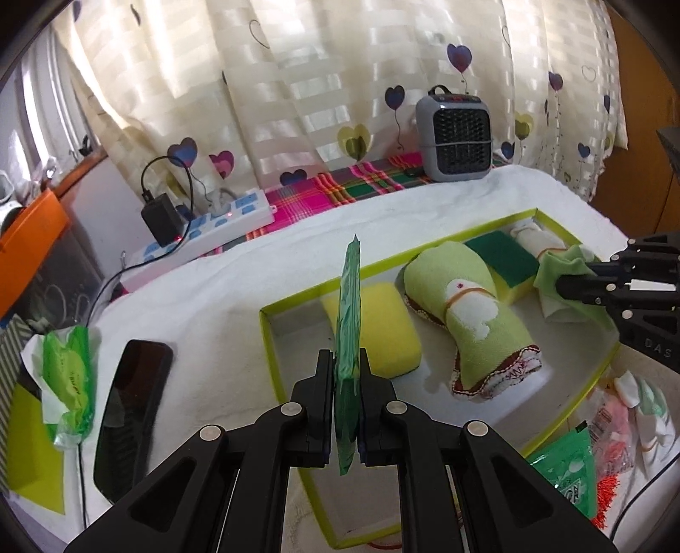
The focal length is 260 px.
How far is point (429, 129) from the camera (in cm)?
28.9
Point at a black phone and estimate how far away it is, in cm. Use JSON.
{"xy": [135, 394], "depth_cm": 15.6}
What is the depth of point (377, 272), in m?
0.18
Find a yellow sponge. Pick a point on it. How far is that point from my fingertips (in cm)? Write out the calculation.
Where the fingertips would meet: pixel (338, 356), depth ≈ 13.1 cm
Yellow sponge: pixel (390, 340), depth ≈ 14.3 cm
Ahead = object depth - fingertip depth = 14.3 - 13.1 = 1.2 cm
Right of the fingertips ≈ 2.9 cm
Down from the fingertips ≈ -0.5 cm
Total distance = sqrt(ahead^2 + right^2 + down^2) = sqrt(1.2^2 + 2.9^2 + (-0.5)^2) = 3.2 cm
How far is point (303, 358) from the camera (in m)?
0.17
